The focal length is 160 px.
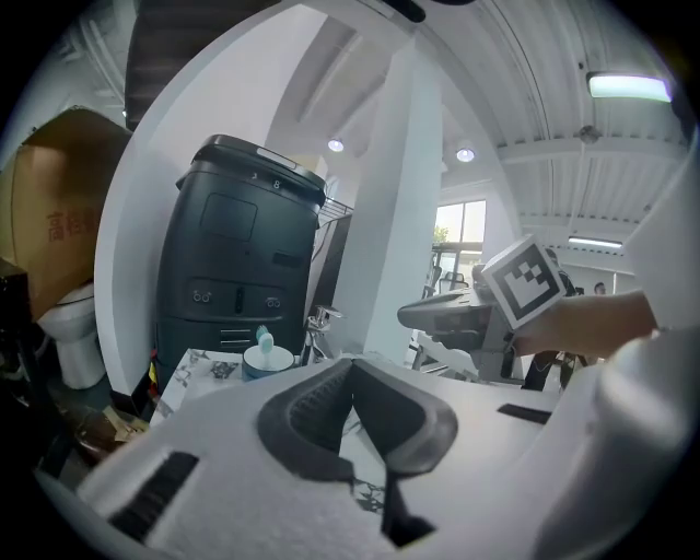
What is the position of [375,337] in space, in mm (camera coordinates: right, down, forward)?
(69, 164, 448)

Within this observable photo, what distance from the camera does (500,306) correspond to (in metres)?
0.121

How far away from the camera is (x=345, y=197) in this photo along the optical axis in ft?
17.803

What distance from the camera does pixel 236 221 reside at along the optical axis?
0.431 m

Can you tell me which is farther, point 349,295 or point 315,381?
point 349,295

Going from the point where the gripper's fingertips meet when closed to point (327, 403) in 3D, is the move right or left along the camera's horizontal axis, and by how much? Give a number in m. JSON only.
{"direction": "left", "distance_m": 0.021}

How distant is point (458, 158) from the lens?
3636mm

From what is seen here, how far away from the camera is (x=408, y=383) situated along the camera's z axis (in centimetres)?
7.2

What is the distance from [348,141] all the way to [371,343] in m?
5.642

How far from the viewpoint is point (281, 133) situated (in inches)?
139.47

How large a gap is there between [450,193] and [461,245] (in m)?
1.866

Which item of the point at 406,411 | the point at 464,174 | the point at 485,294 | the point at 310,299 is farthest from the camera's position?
the point at 464,174

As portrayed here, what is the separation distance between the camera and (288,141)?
146.97 inches

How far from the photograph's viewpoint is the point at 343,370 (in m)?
0.094

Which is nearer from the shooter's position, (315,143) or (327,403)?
(327,403)

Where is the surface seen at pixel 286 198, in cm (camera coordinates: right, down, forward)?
(-22.8, -28.4, 52.3)

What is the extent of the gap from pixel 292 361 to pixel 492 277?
26.4 cm

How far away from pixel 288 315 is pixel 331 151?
5.662m

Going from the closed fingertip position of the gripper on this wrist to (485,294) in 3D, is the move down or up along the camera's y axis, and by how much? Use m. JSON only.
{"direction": "up", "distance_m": 0.037}

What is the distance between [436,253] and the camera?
5548 millimetres

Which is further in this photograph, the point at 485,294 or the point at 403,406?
the point at 485,294

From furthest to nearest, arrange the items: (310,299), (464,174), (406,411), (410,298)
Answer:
(464,174)
(310,299)
(410,298)
(406,411)

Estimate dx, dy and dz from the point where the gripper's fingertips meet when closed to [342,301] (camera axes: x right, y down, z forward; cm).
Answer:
(-3.6, 2.3, 46.0)

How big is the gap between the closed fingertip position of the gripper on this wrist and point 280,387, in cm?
5.9

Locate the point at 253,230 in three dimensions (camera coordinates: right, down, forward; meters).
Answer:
(-0.311, -0.157, 0.469)

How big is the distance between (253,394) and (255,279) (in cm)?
51.8

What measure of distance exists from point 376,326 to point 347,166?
5.745m
